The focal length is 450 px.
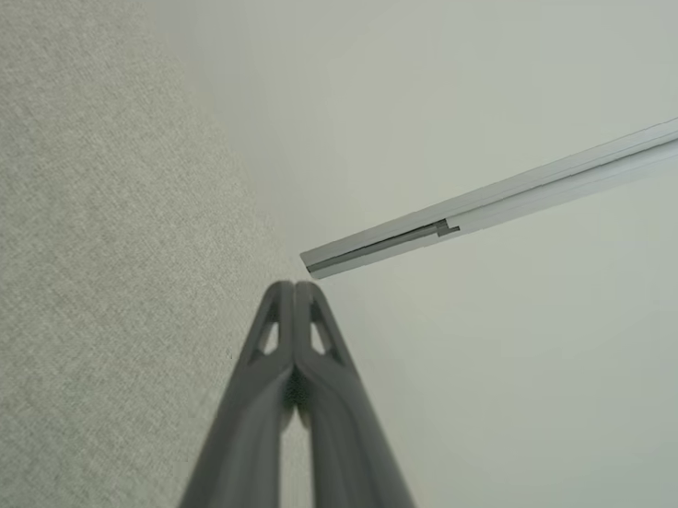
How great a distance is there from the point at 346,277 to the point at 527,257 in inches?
11.89

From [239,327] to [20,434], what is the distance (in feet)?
0.50

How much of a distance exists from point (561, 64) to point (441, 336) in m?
0.48

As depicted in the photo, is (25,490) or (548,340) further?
(548,340)

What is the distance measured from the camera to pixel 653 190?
69.9 centimetres

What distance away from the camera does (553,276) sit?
78.0 cm

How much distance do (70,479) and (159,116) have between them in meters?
0.22

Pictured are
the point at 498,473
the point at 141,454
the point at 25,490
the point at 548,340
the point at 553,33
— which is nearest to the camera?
the point at 25,490

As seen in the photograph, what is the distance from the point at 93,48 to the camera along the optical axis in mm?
250

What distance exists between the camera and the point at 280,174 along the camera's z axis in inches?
28.51

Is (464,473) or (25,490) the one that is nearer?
(25,490)

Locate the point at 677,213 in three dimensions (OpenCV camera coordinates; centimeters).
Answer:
(51.4, -6.1, 71.2)

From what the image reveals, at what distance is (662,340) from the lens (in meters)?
0.81

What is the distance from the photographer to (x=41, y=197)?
0.600 ft

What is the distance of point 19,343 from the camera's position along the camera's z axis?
0.502 ft

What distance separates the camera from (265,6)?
2.007ft

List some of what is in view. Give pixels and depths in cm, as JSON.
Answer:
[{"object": "pale wall panel", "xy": [591, 388], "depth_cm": 87.5}]

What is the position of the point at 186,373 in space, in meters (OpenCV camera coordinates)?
(-0.077, 0.061, 0.226)
